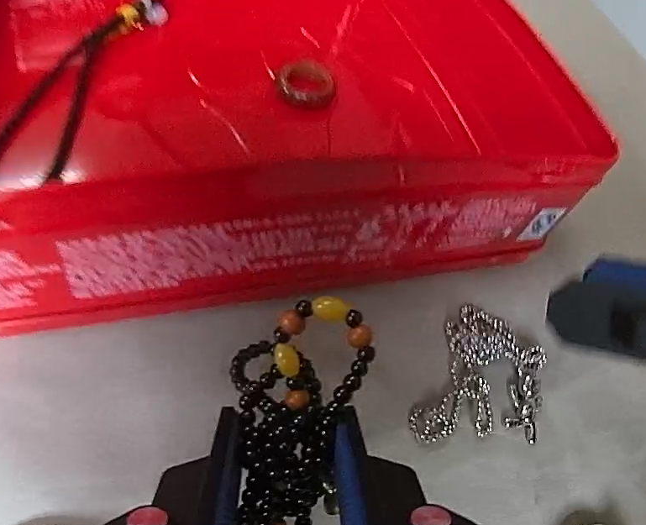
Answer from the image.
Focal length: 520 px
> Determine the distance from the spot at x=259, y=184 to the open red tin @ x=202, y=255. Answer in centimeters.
The distance is about 3.0 cm.
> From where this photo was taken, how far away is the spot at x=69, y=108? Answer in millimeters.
Maybe 194 mm.
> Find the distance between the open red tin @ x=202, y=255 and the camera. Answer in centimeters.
About 13.6 cm.
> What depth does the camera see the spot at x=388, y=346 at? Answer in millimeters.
Depth: 175 mm.
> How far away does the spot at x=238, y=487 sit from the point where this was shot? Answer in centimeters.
It's about 9.9 cm away.
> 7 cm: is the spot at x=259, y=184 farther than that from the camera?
yes
